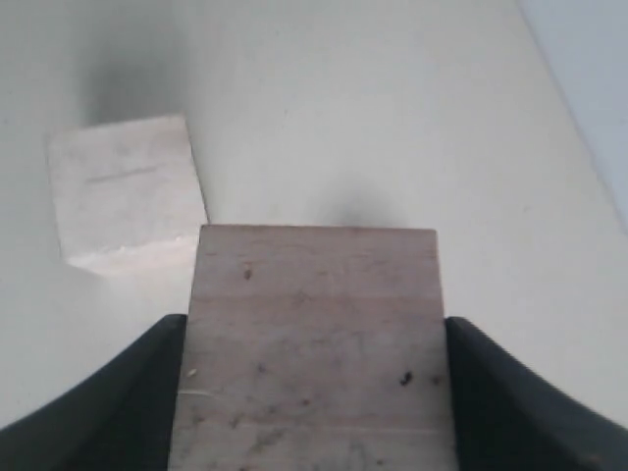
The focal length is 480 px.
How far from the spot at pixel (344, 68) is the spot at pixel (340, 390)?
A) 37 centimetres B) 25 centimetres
A)
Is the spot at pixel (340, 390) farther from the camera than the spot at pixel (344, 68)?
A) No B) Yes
A)
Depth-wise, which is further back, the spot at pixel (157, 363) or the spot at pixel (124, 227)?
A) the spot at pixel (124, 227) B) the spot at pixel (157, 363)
A)
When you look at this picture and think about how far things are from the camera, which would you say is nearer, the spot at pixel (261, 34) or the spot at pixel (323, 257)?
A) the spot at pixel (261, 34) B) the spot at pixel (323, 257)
B)
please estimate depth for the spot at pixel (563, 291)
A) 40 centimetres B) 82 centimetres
A)
